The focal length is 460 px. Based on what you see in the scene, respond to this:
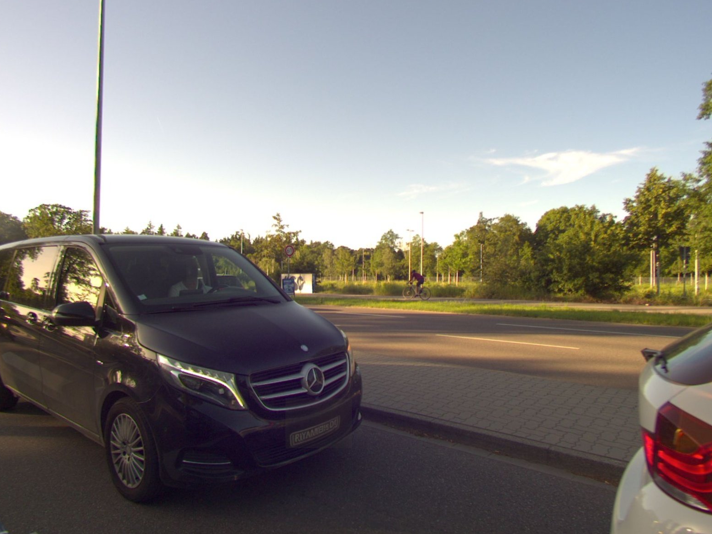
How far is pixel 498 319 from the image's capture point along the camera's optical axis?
15.3 metres

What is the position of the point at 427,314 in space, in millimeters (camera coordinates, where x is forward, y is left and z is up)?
(17038, -2610, -1721)

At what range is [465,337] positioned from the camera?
34.3ft

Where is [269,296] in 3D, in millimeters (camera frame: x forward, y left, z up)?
(3953, 767, -253)

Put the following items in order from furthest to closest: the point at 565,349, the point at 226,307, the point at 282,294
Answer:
1. the point at 565,349
2. the point at 282,294
3. the point at 226,307

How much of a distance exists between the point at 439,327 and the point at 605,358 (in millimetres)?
4799

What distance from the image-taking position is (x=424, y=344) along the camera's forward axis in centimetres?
920

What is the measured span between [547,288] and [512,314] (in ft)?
32.6

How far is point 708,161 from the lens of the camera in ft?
103

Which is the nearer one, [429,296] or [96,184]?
[96,184]

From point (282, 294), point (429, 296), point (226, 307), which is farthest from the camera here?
point (429, 296)

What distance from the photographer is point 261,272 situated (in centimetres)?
451

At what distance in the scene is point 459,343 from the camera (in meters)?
9.39

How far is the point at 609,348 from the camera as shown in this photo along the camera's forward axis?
29.2 feet

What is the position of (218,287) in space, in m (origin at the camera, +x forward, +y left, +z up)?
(4.04, 1.24, -0.18)

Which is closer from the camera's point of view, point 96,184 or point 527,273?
point 96,184

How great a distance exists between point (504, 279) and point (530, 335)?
638 inches

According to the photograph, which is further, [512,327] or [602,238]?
[602,238]

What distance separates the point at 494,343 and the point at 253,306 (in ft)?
22.6

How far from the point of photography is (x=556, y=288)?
24101 mm

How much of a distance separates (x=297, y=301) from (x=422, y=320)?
10665mm

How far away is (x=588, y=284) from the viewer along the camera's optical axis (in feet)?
76.2

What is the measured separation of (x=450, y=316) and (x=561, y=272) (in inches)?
459
